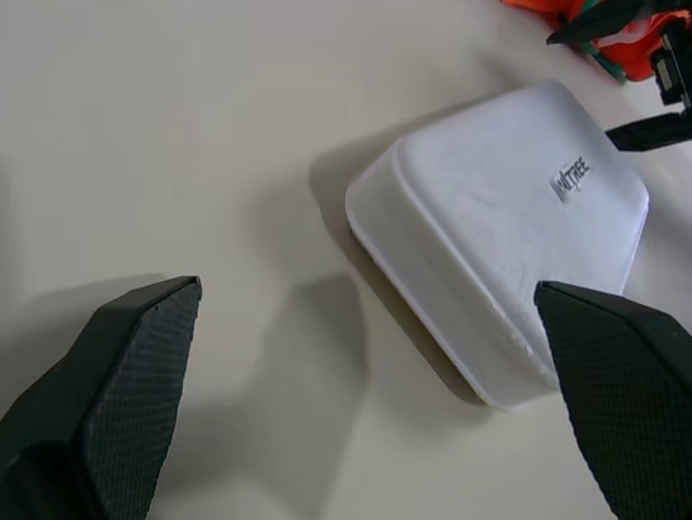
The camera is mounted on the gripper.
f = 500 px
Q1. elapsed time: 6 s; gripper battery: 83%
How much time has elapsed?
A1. 6 seconds have elapsed.

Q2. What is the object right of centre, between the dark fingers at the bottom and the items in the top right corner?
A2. It is a white box with rounded corners and dark lettering on top.

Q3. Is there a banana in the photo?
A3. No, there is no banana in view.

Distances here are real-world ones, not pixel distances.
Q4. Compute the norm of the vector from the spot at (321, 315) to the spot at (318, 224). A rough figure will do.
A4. 3 centimeters

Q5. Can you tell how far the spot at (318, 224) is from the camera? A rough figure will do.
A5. 15 centimeters

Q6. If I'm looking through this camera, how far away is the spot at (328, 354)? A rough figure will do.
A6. 13 centimeters

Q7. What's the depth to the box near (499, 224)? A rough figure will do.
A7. 14 centimeters

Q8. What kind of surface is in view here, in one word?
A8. Table

